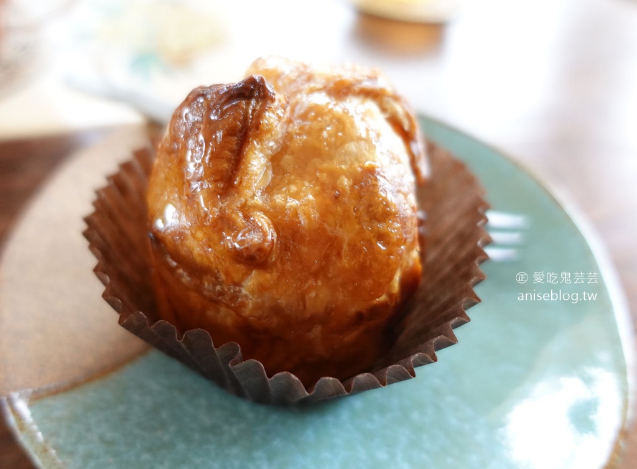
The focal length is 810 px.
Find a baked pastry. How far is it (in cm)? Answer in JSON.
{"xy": [290, 215], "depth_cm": 15.7}
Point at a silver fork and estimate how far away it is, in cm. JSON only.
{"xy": [505, 234], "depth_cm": 20.2}
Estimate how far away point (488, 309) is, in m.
0.188
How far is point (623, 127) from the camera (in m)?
0.268
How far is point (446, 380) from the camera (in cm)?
17.4
